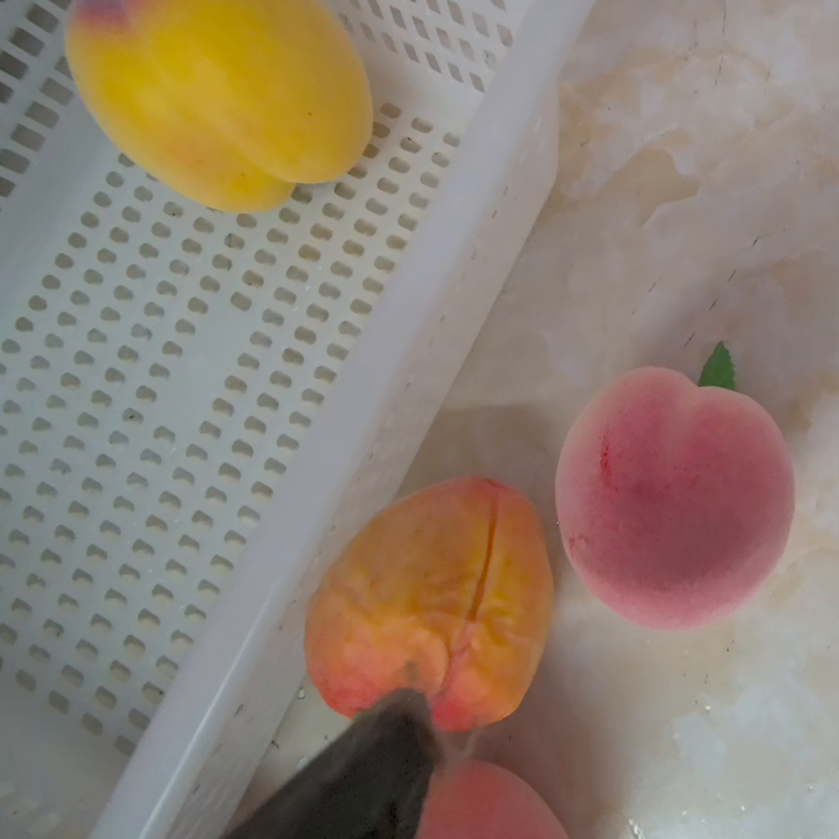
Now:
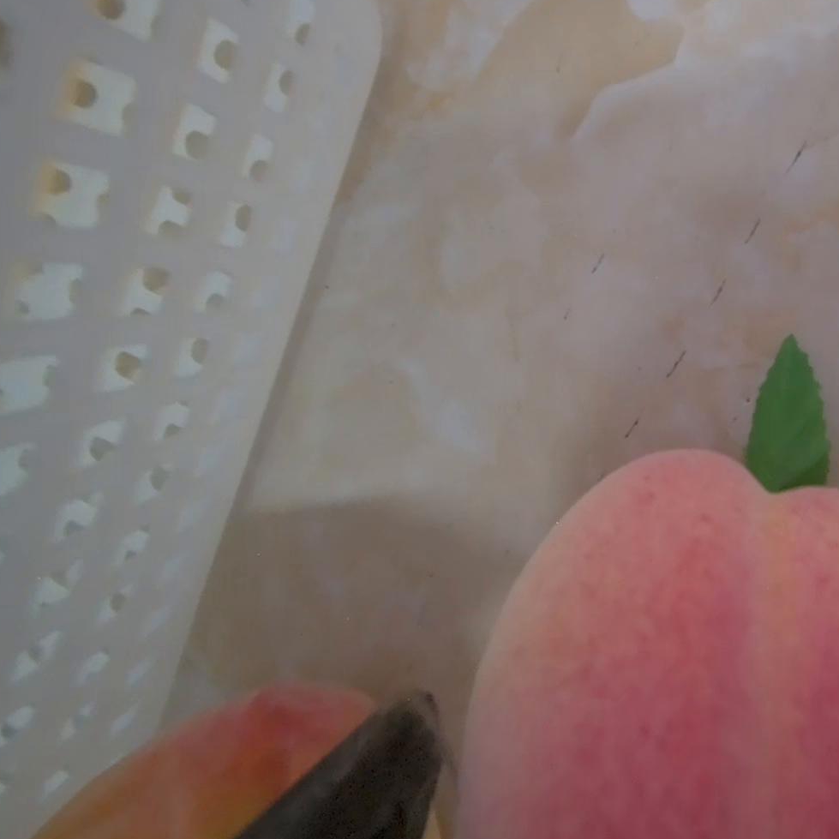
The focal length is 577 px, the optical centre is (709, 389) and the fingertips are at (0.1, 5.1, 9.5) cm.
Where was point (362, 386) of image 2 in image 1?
[518, 344]
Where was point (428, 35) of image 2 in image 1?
[573, 173]
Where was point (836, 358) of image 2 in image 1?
[771, 339]
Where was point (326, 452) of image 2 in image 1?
[493, 379]
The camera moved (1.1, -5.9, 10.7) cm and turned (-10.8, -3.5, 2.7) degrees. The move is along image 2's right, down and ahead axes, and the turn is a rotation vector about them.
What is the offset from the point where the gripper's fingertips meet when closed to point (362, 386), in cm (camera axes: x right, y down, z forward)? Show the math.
In image 1: (518, 344)
Lens distortion: small
With the camera's turn undone = (518, 344) rotated by (10.8, 3.5, -2.7) degrees = (547, 242)
Shift in x = 547 - 362 = 185 px
Pixels from centre = 547 - 709 = -162 px
Depth = (focal length · move right - pixels from centre · move ahead) / shift = (577 · 1.1 - (-162) · 10.7) / 185 = (634.7 - (-1733.4)) / 185 = 2368.1 / 185 = 12.8 cm
Right of the camera = (x - centre x) · depth / focal length = (362 - 709) · 12.8 / 577 = -7.7 cm
Down from the camera = (y - centre y) · depth / focal length = (386 - 389) · 12.8 / 577 = -0.1 cm
Offset = (right, down, depth) - fingertips = (-7.7, -0.1, 12.8) - (0.1, 5.1, 9.5) = (-7.8, -5.2, 3.3) cm
If I closed now, would that point be between the fingertips? no
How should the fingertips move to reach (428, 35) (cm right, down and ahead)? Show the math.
In image 1: (573, 173)
Lens distortion: small
With the camera's turn undone = (573, 173) rotated by (10.8, 3.5, -2.7) degrees = (585, 49)
Shift in x = 585 - 428 = 157 px
Pixels from centre = 585 - 709 = -124 px
Depth = (focal length · move right - pixels from centre · move ahead) / shift = (577 · 1.1 - (-124) · 10.7) / 157 = (634.7 - (-1326.8)) / 157 = 1961.5 / 157 = 12.5 cm
Right of the camera ≈ -6.1 cm
Down from the camera ≈ -7.2 cm
Offset = (right, down, depth) - fingertips = (-6.1, -7.2, 12.5) - (0.1, 5.1, 9.5) = (-6.2, -12.3, 3.0) cm
If I closed now, would that point be between the fingertips? no
